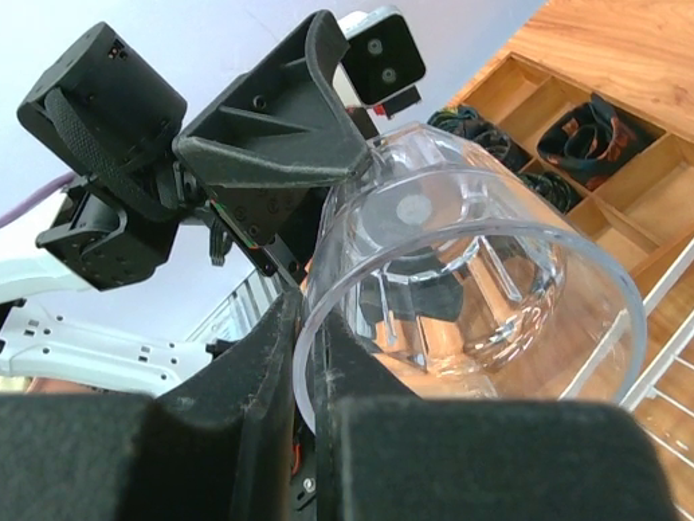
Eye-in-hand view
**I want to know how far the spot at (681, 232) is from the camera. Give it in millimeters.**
450 millimeters or so.

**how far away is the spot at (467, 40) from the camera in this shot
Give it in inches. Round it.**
Roughly 31 inches.

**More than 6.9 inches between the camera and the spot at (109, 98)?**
yes

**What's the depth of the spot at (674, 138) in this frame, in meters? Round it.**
Maybe 0.46 meters.

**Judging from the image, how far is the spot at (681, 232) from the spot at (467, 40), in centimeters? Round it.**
It comes to 47 centimeters.

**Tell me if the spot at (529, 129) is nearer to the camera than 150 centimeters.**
yes

